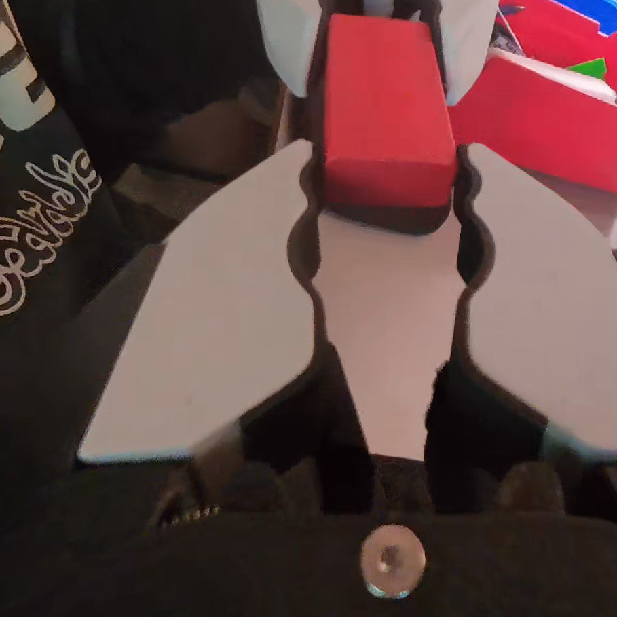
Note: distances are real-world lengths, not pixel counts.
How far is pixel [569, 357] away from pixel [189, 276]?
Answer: It's about 58 mm.
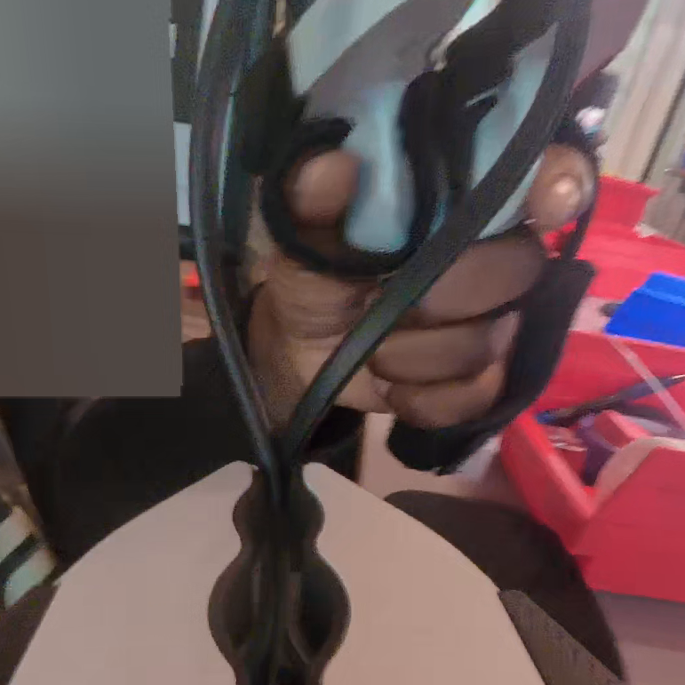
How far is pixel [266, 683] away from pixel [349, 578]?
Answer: It's about 71 mm.
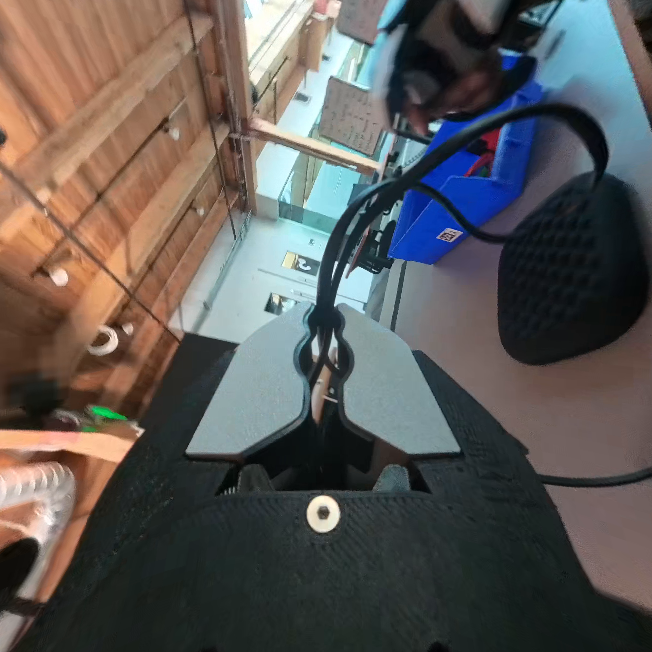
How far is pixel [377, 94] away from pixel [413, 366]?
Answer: It's about 199 mm.
